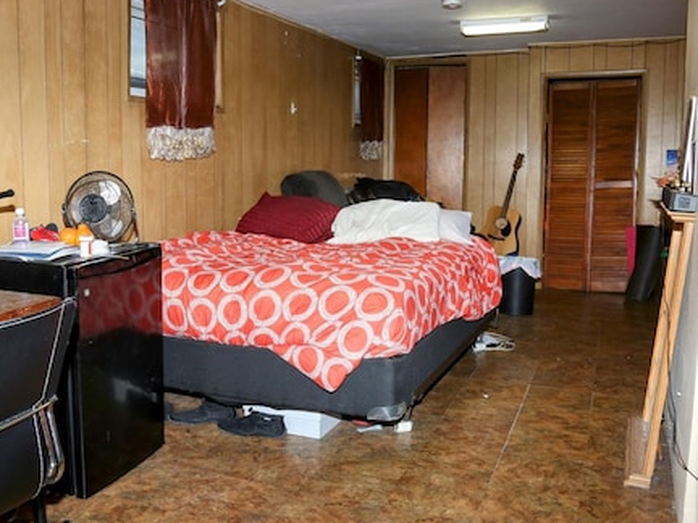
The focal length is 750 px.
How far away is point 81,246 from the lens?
2.73 m

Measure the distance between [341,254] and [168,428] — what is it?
1268 mm

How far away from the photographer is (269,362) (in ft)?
10.5

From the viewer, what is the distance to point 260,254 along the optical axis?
13.2ft

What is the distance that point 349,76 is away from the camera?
6.77 metres

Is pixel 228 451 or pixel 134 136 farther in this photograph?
pixel 134 136

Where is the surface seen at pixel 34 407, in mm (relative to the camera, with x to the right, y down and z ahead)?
(-771, 360, 1800)

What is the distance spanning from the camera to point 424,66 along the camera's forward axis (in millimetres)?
7539

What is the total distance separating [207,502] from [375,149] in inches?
201

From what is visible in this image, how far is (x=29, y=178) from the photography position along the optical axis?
3.22 meters

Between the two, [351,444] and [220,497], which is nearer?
[220,497]

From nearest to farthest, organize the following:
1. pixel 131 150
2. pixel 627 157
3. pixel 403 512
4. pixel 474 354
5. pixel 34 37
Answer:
pixel 403 512 < pixel 34 37 < pixel 131 150 < pixel 474 354 < pixel 627 157

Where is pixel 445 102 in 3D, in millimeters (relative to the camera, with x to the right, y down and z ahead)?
(948, -1584, 7564)

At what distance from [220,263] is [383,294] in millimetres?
907

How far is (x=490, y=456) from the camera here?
10.5 ft

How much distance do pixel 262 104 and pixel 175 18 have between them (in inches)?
49.2

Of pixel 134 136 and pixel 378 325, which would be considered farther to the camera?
pixel 134 136

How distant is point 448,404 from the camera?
384 cm

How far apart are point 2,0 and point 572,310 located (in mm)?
4760

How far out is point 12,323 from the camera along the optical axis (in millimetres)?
1609

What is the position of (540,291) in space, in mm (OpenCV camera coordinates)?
(1747, 272, 7097)

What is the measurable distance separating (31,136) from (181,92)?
108 centimetres

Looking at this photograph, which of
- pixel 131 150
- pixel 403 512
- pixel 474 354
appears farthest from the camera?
pixel 474 354
